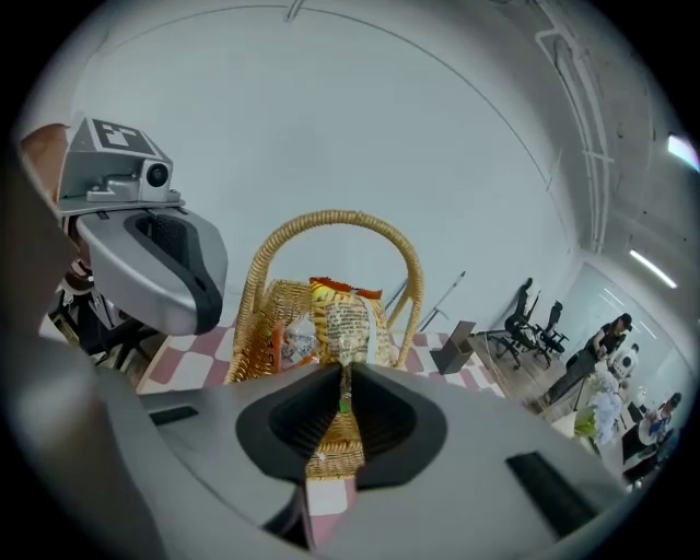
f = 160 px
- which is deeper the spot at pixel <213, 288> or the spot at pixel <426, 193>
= spot at pixel <426, 193>
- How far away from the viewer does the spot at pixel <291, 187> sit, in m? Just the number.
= 0.734
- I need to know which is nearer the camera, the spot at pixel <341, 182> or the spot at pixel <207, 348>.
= spot at pixel <207, 348>
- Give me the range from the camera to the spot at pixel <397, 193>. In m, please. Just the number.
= 0.824
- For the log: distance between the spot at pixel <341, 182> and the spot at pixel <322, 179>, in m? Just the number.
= 0.099
